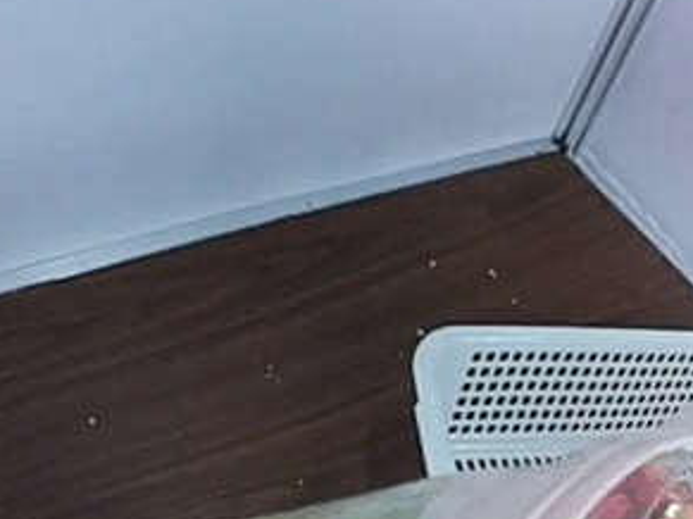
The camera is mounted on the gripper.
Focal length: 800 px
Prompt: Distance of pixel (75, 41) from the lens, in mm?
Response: Maybe 528 millimetres.

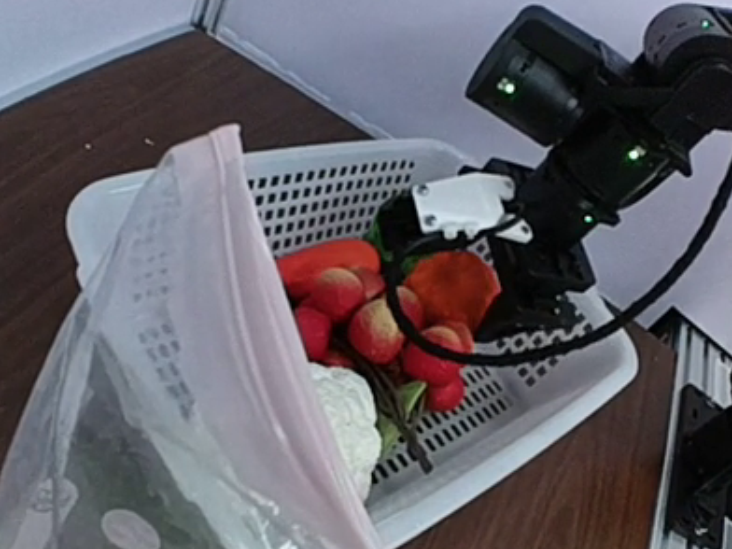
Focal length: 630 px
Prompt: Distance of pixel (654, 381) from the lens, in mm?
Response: Maybe 607 millimetres.

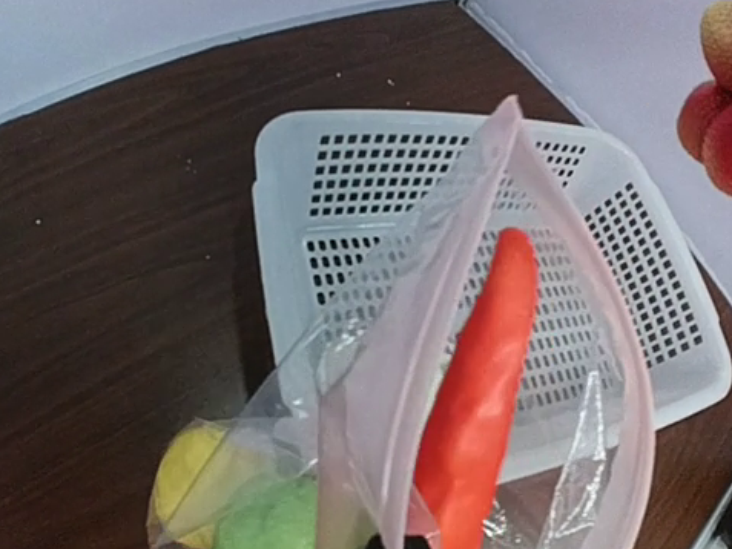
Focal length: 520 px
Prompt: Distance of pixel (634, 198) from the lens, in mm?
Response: Maybe 434 millimetres.

